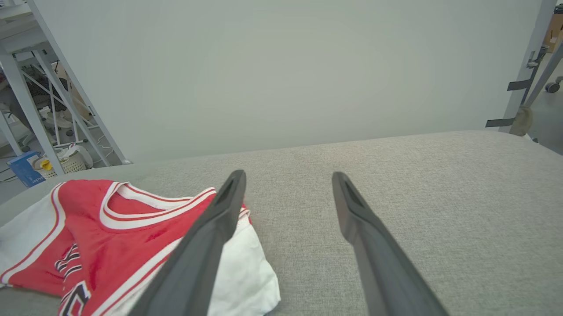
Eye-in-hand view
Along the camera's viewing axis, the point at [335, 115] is 21.2 inches out.
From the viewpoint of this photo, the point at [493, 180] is 9.7 inches away.
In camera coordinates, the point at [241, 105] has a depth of 22.1 inches.
